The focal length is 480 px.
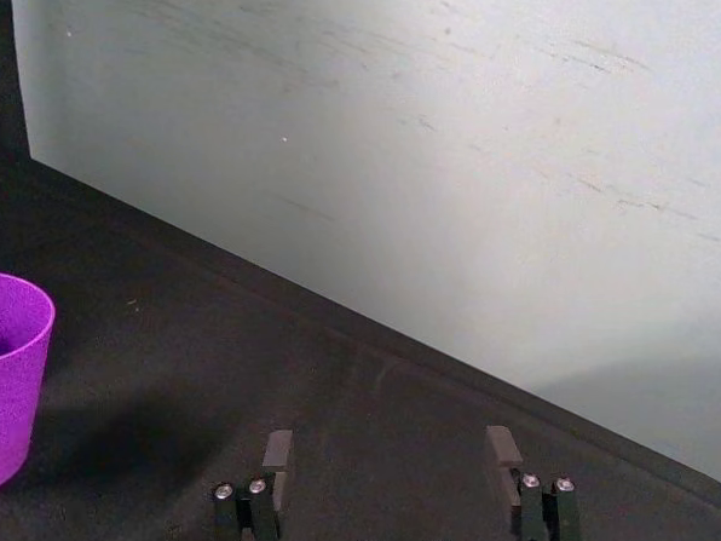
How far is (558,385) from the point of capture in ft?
2.394

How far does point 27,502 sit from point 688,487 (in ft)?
1.418

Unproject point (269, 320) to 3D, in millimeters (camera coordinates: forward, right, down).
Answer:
(386, -74, 40)

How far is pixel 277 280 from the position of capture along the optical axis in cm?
43.6

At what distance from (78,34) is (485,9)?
2.114 ft

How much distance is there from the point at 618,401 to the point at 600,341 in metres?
0.103

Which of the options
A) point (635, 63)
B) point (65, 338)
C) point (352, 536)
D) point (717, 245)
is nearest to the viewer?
point (352, 536)

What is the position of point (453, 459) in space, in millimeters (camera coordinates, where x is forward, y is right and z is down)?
(326, 63, 129)

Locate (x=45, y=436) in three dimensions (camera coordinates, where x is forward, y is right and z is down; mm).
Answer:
(253, -170, 89)

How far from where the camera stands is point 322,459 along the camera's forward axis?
29.6cm

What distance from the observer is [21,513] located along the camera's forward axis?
0.220 m

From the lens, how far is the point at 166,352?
0.326m

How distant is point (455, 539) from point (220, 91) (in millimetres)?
675

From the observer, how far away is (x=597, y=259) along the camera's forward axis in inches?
25.32

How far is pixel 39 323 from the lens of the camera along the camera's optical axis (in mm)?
211

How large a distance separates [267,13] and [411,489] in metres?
0.635

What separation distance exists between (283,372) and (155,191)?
0.610 metres

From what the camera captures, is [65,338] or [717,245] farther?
[717,245]

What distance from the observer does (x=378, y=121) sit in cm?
66.7

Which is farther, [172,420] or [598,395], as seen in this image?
[598,395]

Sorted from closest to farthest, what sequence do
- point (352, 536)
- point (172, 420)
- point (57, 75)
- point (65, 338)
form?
point (352, 536) < point (172, 420) < point (65, 338) < point (57, 75)

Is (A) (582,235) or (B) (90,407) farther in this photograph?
(A) (582,235)

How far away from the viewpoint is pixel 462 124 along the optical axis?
634 mm
